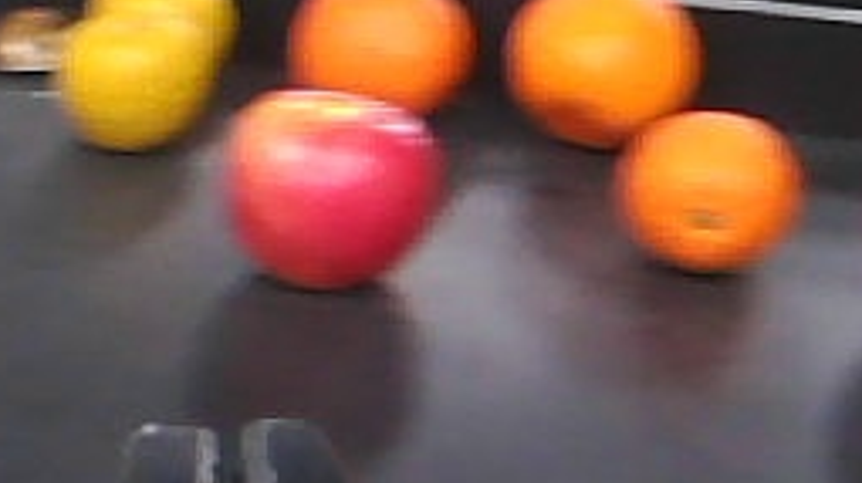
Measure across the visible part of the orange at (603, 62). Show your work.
Real size ≈ 10.3 cm
Opposite edges: (508, 62), (701, 62)
Size in pixels = 701 - 508 = 193 px
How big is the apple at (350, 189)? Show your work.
Real size ≈ 9.6 cm
Opposite edges: (228, 189), (441, 189)
Size in pixels = 441 - 228 = 213 px
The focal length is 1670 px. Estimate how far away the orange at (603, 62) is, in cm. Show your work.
Distance from the camera = focal length · real size / size in pixels = 1670 · 10.3 / 193 = 89.1 cm
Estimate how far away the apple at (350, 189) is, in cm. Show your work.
Distance from the camera = focal length · real size / size in pixels = 1670 · 9.6 / 213 = 75.3 cm
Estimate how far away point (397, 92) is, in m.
0.927
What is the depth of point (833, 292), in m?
0.769
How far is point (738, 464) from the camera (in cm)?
63.6
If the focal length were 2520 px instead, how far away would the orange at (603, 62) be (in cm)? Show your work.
Distance from the camera = focal length · real size / size in pixels = 2520 · 10.3 / 193 = 134.5 cm
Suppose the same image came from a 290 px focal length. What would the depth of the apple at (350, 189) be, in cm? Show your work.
Distance from the camera = focal length · real size / size in pixels = 290 · 9.6 / 213 = 13.1 cm
